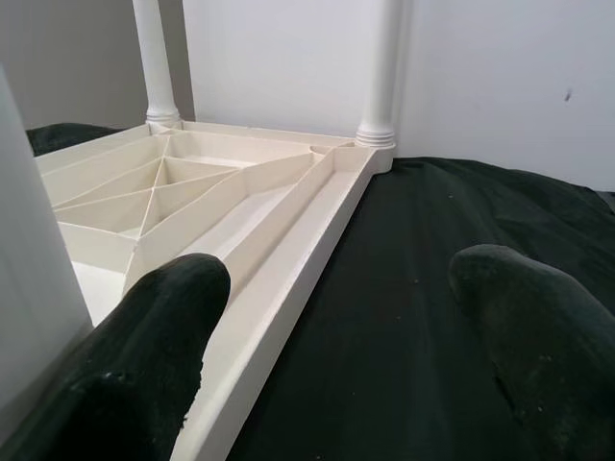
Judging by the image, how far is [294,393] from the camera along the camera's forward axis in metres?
0.175

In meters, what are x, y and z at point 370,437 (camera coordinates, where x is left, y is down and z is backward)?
(-0.026, 0.086, -0.157)

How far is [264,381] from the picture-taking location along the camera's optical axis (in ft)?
0.589

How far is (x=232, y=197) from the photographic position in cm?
32.6

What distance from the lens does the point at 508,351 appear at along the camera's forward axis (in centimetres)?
7.6

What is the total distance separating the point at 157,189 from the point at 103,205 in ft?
0.149

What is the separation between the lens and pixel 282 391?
0.577 feet

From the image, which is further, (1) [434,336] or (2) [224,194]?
(2) [224,194]

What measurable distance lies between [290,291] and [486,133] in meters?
0.331

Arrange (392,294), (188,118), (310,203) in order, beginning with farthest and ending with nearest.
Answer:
(188,118)
(310,203)
(392,294)

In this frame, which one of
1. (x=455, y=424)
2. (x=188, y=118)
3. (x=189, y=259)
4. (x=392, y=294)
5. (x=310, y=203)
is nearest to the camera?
(x=189, y=259)

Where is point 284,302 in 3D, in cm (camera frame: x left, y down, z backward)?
(1.2, 4.0, -20.1)

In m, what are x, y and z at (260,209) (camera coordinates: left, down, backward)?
(0.039, -0.013, -0.325)

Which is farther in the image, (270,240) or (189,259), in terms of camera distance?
(270,240)

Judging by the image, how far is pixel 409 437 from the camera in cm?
15.7

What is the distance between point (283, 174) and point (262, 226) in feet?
0.470

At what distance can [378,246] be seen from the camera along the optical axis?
0.981 ft

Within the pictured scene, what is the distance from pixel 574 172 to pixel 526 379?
16.23 inches

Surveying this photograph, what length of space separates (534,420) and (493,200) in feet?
1.134

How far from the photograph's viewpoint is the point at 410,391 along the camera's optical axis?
7.02 inches

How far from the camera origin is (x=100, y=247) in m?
0.229

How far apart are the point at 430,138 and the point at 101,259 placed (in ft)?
1.205
